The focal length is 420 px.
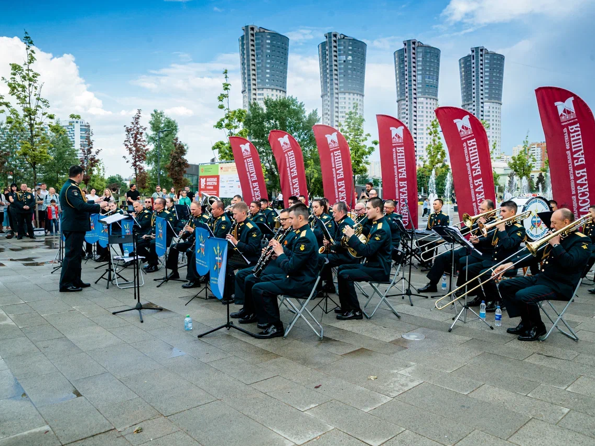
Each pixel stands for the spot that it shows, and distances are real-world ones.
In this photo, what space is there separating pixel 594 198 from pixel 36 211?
2032 cm

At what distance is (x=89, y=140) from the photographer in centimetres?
3899

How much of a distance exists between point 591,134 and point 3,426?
31.2ft

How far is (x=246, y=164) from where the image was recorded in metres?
16.7

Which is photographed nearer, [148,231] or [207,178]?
[148,231]

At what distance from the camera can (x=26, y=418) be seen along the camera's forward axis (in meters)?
3.50

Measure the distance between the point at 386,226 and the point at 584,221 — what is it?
256 centimetres

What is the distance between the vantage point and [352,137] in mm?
34428

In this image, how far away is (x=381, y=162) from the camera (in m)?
11.8

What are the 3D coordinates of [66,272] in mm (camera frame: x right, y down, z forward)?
(-4335, 936, 8010)

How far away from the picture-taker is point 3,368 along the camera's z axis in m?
4.53

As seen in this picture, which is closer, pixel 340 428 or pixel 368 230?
pixel 340 428

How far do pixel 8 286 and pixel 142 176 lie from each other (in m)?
31.5

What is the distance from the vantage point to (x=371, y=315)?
6.50 m

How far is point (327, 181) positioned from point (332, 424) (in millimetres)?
10882

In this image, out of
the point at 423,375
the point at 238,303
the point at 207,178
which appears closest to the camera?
the point at 423,375

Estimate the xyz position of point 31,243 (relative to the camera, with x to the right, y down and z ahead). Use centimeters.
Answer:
(-968, 74, 1551)

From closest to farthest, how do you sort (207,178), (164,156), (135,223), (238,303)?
(238,303) < (135,223) < (207,178) < (164,156)

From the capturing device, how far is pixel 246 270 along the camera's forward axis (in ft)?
21.3

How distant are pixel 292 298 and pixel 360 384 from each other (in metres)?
3.70

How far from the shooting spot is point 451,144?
9.90 m

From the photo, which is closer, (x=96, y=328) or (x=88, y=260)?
(x=96, y=328)

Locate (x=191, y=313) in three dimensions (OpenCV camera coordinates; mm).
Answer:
(-1685, 1428, 6731)
